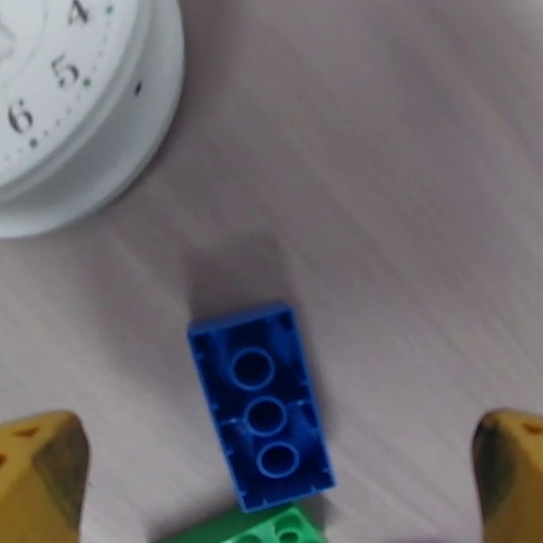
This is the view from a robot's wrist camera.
To line up with the gripper, the white alarm clock @ (0, 42) must be moved to the right in this image.
With the blue brick @ (261, 409) as the reference, the white alarm clock @ (0, 42) lies to the left in the picture.
The vertical direction in the picture that takes the blue brick @ (261, 409) to the white alarm clock @ (0, 42) is up.
